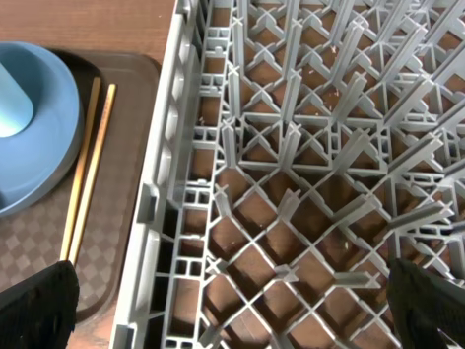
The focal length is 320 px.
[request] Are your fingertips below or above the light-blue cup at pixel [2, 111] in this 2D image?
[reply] below
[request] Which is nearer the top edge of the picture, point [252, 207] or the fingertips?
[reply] point [252, 207]
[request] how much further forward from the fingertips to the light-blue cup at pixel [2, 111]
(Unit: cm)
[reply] 23.9
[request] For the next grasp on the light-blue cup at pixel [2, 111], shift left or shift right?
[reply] left
